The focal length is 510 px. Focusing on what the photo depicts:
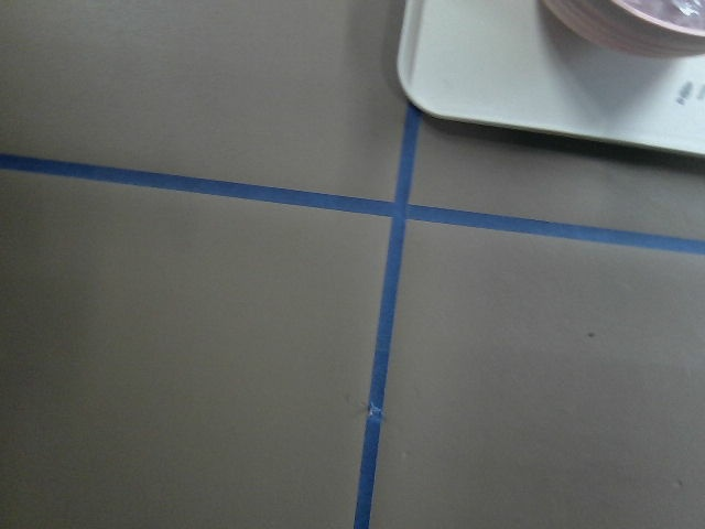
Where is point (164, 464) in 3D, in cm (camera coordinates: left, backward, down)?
(12.4, -33.6, 12.9)

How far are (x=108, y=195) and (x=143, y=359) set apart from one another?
0.366 feet

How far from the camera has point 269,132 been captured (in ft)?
1.123

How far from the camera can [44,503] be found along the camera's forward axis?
0.335 m

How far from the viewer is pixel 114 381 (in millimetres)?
337

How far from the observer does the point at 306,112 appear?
1.124ft

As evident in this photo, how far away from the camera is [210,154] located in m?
0.342

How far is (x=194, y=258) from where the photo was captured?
0.340 metres

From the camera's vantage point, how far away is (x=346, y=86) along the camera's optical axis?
343 millimetres

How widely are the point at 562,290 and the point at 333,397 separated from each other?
0.168 metres

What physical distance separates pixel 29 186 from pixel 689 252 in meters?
0.443

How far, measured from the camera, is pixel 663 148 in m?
0.332

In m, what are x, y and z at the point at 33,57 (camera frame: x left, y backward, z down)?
(0.215, -0.342, -0.141)

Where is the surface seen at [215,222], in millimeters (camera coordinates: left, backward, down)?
(91, -341, -30)

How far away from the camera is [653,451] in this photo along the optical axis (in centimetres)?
33.9

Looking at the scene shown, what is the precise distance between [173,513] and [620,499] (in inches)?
11.63

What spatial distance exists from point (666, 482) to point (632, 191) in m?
0.195

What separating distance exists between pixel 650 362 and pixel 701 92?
185 millimetres
